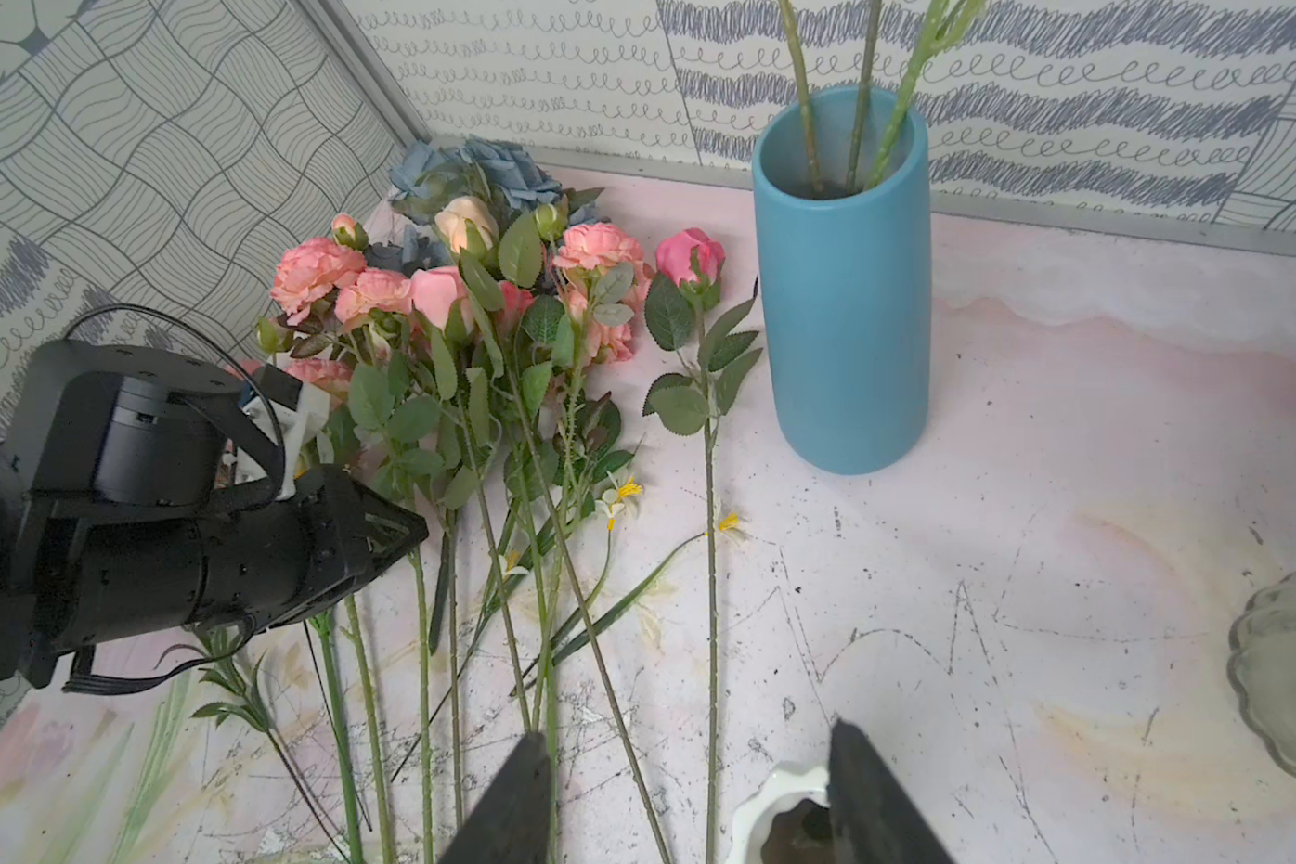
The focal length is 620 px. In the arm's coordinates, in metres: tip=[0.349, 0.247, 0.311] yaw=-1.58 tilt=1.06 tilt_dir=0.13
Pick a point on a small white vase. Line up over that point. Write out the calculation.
Small white vase: pixel (797, 784)
Where the gripper would land: (774, 805)
Error right in the image ≈ 0.007 m
Error up in the image ≈ 0.005 m
Image right, in the arm's axes = (cos(yaw), sin(yaw)) = (cos(-1.58), sin(-1.58)) = (-0.009, -1.000)
Image up, in the arm's axes = (-sin(yaw), cos(yaw)) = (1.000, -0.009)
Move = error right * image right + error up * image up = 0.007 * (-0.009, -1.000) + 0.005 * (1.000, -0.009) = (0.005, -0.007) m
New position = tip + move = (0.349, 0.247) + (0.005, -0.007) = (0.354, 0.240) m
Distance to move = sqrt(0.005^2 + (-0.007)^2) = 0.009 m
Lined up before the move (within 0.02 m)? 0.009 < 0.02, so yes
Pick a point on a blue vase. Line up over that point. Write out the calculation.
Blue vase: pixel (840, 251)
Where the gripper would land: (774, 805)
Error right in the image ≈ 0.043 m
Error up in the image ≈ 0.182 m
Image right, in the arm's axes = (cos(yaw), sin(yaw)) = (cos(-1.58), sin(-1.58)) = (-0.009, -1.000)
Image up, in the arm's axes = (-sin(yaw), cos(yaw)) = (1.000, -0.009)
Move = error right * image right + error up * image up = 0.043 * (-0.009, -1.000) + 0.182 * (1.000, -0.009) = (0.182, -0.045) m
New position = tip + move = (0.349, 0.247) + (0.182, -0.045) = (0.531, 0.202) m
Distance to move = sqrt(0.182^2 + (-0.045)^2) = 0.187 m
Lined up before the move (within 0.02 m)? 0.187 >= 0.02, so no
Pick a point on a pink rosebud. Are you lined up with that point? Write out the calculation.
Pink rosebud: pixel (685, 251)
Where the gripper would land: (774, 805)
Error right in the image ≈ -0.057 m
Error up in the image ≈ 0.348 m
Image right, in the arm's axes = (cos(yaw), sin(yaw)) = (cos(-1.58), sin(-1.58)) = (-0.009, -1.000)
Image up, in the arm's axes = (-sin(yaw), cos(yaw)) = (1.000, -0.009)
Move = error right * image right + error up * image up = -0.057 * (-0.009, -1.000) + 0.348 * (1.000, -0.009) = (0.349, 0.054) m
New position = tip + move = (0.349, 0.247) + (0.349, 0.054) = (0.698, 0.301) m
Distance to move = sqrt(0.349^2 + 0.054^2) = 0.353 m
Lined up (within 0.02 m)? 0.353 >= 0.02, so no
